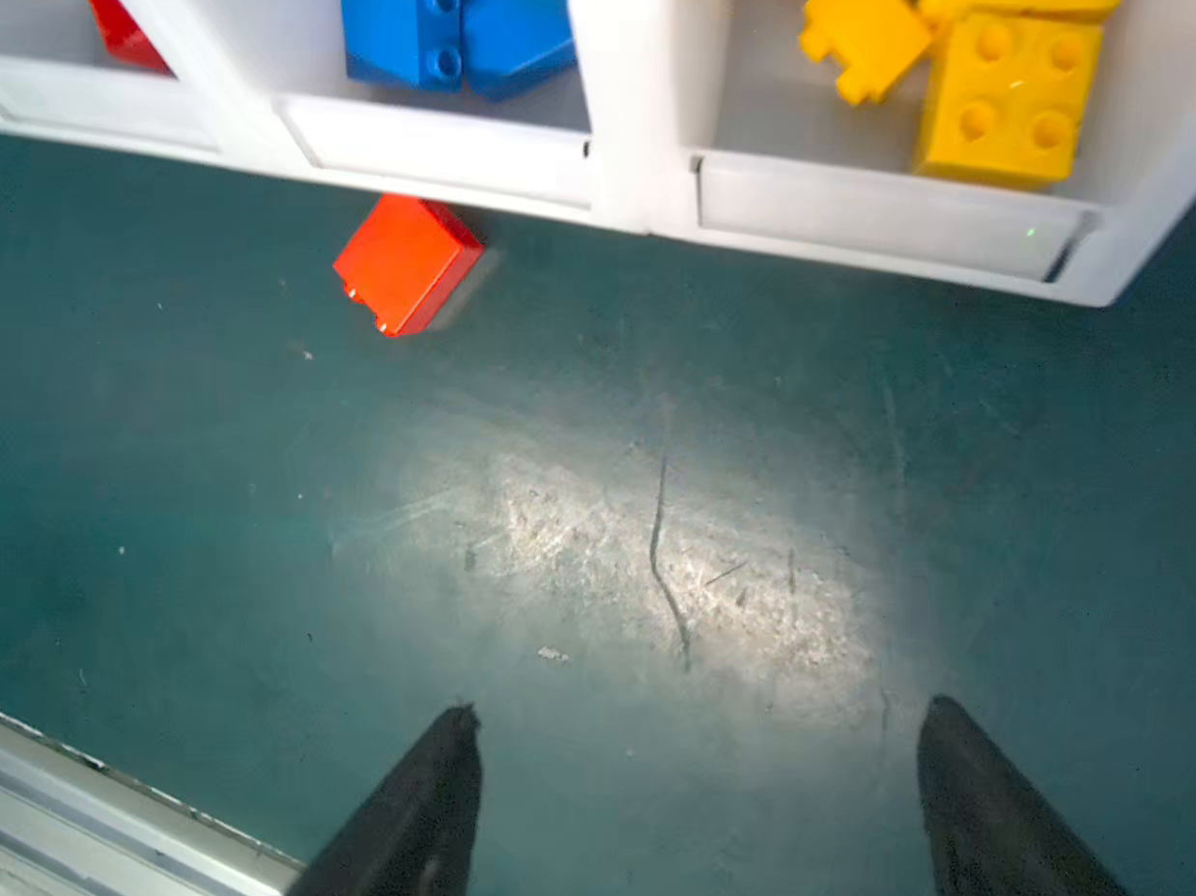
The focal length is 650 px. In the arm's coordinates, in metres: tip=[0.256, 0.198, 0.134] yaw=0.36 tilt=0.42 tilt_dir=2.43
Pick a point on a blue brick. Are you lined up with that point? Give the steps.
Blue brick: at (400, 1)
Going straight down, the gripper lands at: (755, 499)
Offset right in the picture: about -0.101 m
Offset up in the picture: about 0.143 m
Picture right, in the arm's axes = (cos(yaw), sin(yaw)) = (cos(0.36), sin(0.36)) = (0.936, 0.352)
Picture up, in the arm's axes = (-sin(yaw), cos(yaw)) = (-0.352, 0.936)
Move = offset right * picture right + offset up * picture up = -0.101 * (0.936, 0.352) + 0.143 * (-0.352, 0.936) = (-0.145, 0.098) m
Goal = tip + move = (0.256, 0.198) + (-0.145, 0.098) = (0.111, 0.296) m
Distance to move = sqrt((-0.145)^2 + 0.098^2) = 0.175 m
Lined up (within 0.02 m)? 0.175 >= 0.02, so no
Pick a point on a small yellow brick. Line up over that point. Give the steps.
Small yellow brick: at (864, 21)
Going straight down, the gripper lands at: (755, 499)
Offset right in the picture: about 0.030 m
Offset up in the picture: about 0.132 m
Picture right, in the arm's axes = (cos(yaw), sin(yaw)) = (cos(0.36), sin(0.36)) = (0.936, 0.352)
Picture up, in the arm's axes = (-sin(yaw), cos(yaw)) = (-0.352, 0.936)
Move = offset right * picture right + offset up * picture up = 0.030 * (0.936, 0.352) + 0.132 * (-0.352, 0.936) = (-0.018, 0.134) m
Goal = tip + move = (0.256, 0.198) + (-0.018, 0.134) = (0.238, 0.332) m
Distance to move = sqrt((-0.018)^2 + 0.134^2) = 0.135 m
Lined up to begin with (within 0.02 m)? 0.135 >= 0.02, so no
